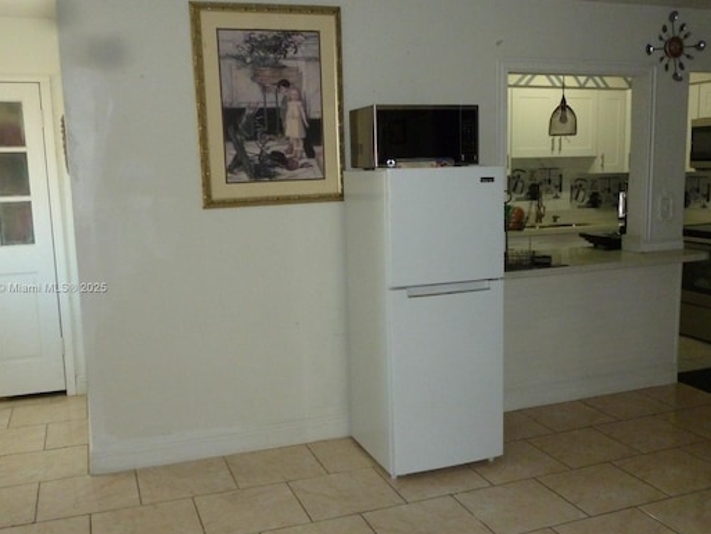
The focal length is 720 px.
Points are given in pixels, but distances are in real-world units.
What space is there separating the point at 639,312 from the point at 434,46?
81.3 inches

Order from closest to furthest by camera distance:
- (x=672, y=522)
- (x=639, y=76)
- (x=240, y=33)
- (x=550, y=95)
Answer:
(x=672, y=522)
(x=240, y=33)
(x=639, y=76)
(x=550, y=95)

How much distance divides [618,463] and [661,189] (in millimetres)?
1825

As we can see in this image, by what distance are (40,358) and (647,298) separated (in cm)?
384

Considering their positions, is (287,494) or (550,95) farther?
(550,95)

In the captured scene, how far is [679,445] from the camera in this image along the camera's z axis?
11.8 feet

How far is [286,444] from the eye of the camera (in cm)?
374

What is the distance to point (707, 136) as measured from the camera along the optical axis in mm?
5488

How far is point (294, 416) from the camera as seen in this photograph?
375 centimetres

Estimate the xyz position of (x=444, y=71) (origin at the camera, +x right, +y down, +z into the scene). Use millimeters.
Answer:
(464, -1019, 3790)

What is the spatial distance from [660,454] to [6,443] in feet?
11.2

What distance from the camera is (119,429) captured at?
3.47 meters

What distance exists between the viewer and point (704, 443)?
3.63 meters

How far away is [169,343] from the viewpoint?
3.49m

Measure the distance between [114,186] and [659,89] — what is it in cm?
313

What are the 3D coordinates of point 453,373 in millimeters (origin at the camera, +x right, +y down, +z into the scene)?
(452, 489, 3287)

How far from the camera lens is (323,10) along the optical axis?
3514 millimetres

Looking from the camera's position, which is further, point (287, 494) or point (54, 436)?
point (54, 436)

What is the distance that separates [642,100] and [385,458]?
2.66m

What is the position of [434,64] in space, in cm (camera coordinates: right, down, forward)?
(41, -105, 377)

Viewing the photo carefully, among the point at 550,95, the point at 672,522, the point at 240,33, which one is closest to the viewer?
the point at 672,522

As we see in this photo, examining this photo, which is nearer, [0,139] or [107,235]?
[107,235]

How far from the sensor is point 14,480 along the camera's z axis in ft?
11.2
